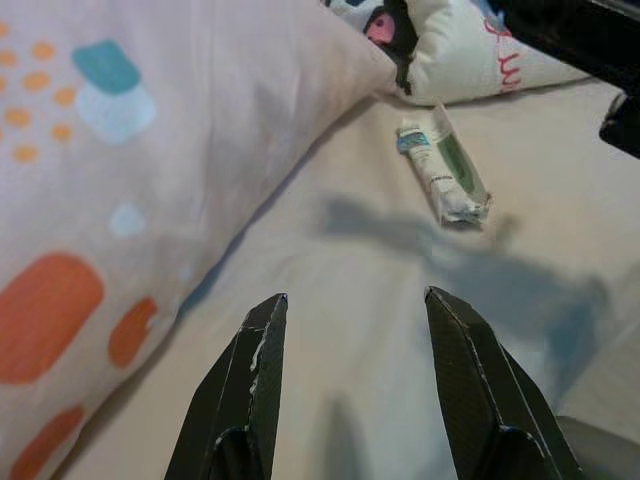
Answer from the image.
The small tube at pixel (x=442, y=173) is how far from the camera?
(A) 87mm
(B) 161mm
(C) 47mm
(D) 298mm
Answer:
D
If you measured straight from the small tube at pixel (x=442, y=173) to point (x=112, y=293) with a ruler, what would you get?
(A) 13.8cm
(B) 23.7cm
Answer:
B
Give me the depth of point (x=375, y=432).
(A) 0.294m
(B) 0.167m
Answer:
B
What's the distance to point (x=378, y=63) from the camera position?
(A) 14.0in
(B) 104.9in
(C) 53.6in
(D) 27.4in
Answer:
A
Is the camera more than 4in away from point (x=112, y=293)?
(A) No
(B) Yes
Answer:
B
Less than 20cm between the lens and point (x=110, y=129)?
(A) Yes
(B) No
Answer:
A
